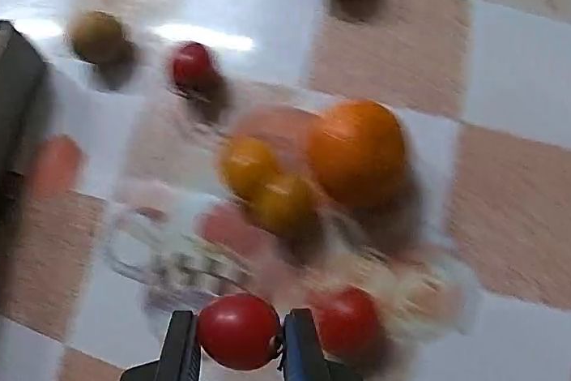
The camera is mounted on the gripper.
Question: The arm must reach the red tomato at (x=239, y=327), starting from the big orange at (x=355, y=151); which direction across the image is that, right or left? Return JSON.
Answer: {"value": "left"}

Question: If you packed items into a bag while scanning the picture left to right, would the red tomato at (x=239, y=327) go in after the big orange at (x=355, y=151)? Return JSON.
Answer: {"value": "no"}

